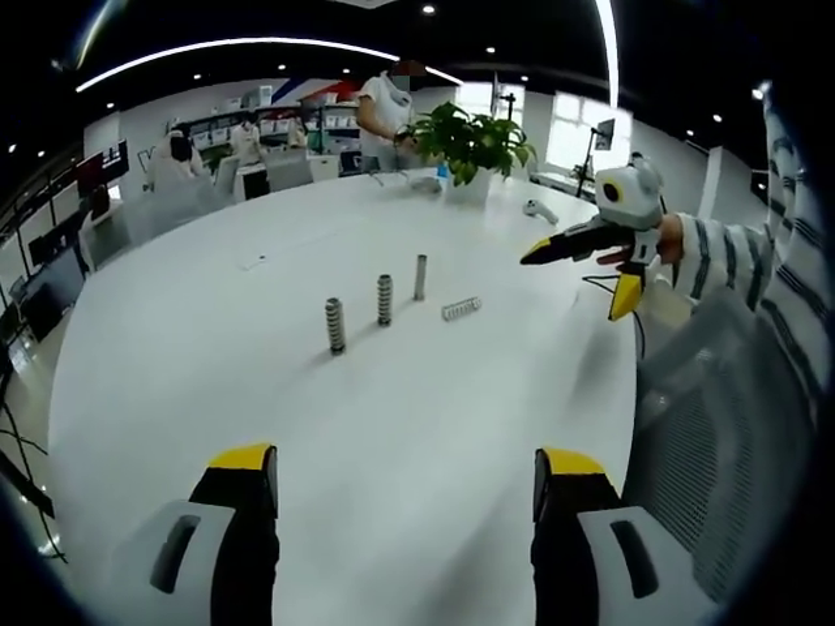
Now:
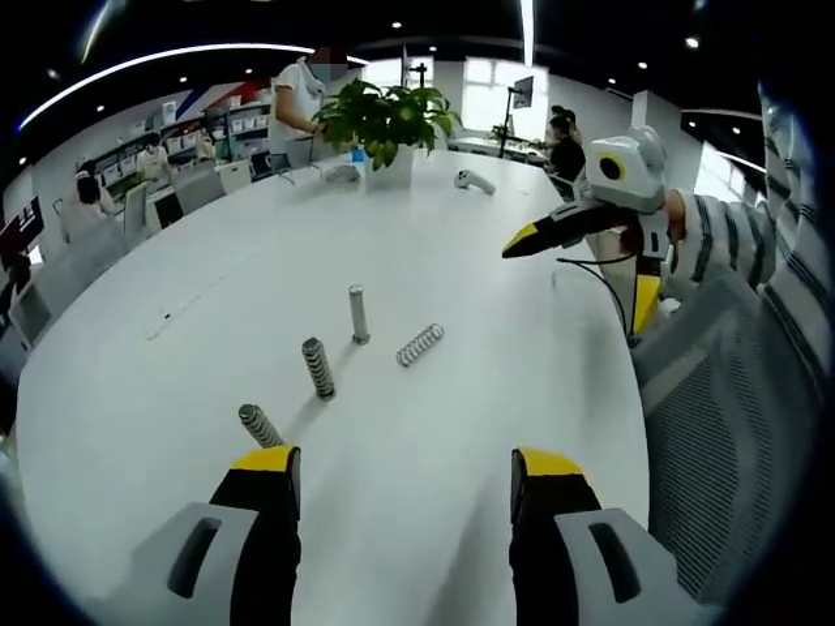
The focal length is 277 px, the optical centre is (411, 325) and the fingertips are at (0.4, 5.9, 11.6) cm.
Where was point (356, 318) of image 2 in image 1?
[418, 279]
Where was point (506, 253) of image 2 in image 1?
[525, 260]
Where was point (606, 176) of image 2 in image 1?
[608, 199]
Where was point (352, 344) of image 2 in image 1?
[411, 300]
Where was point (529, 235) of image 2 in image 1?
[543, 246]
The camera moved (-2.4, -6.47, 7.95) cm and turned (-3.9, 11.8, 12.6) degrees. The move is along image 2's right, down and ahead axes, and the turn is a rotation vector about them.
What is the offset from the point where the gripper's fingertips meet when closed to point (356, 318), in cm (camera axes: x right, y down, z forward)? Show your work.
Match in image 1: (418, 279)
Lens distortion: small
Corrected for the turn = (418, 279) rotated by (3.9, -11.8, -12.6) degrees = (348, 264)
Parallax in y = 264 - 318 = -54 px
Pixels from centre = 264 - 325 = -61 px
Depth = (focal length * move down - pixels from centre * move ahead) / parallax = (277 * (-6.47) - (-61) * 7.95) / (-54) = (-1792.19 - (-484.95)) / (-54) = -1307.24 / (-54) = 24.2 cm
Right of the camera = (x - centre x) * depth / focal length = (356 - 411) * 24.2 / 277 = -4.8 cm
Down from the camera = (y - centre y) * depth / focal length = (318 - 325) * 24.2 / 277 = -0.6 cm
Offset = (right, down, depth) - fingertips = (-4.8, -0.6, 24.2) - (0.4, 5.9, 11.6) = (-5.2, -6.5, 12.6) cm
Would the fingertips close on that exact spot? no
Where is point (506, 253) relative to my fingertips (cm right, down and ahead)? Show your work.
Match in image 1: (525, 260)
Lens distortion: too large to triangulate
Depth by eye ~ 26.8 cm
Right of the camera ~ 9.9 cm
Down from the camera ~ -7.4 cm
Offset = (right, down, depth) - fingertips = (9.9, -7.4, 26.8) - (0.4, 5.9, 11.6) = (9.5, -13.3, 15.2) cm
Would the fingertips close on that exact spot? no
